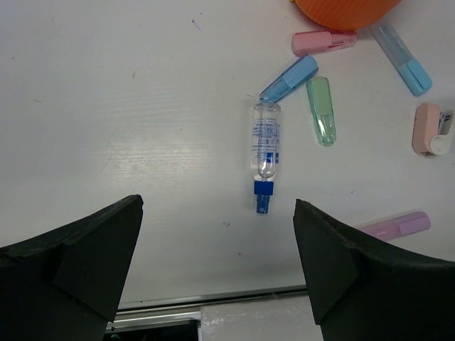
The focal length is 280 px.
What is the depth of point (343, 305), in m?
0.085
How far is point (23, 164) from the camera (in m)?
0.321
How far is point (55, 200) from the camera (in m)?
0.323
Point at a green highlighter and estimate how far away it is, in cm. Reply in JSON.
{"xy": [318, 88], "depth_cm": 34.0}
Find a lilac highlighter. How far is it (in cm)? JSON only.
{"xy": [413, 223], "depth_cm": 34.7}
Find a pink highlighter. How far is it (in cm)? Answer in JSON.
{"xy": [315, 42], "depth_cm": 34.2}
